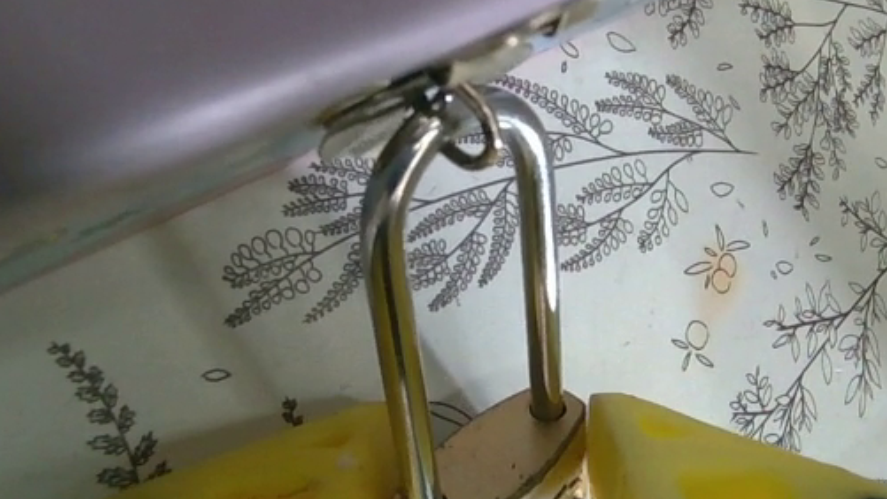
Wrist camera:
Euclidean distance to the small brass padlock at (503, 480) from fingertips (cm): 1.3
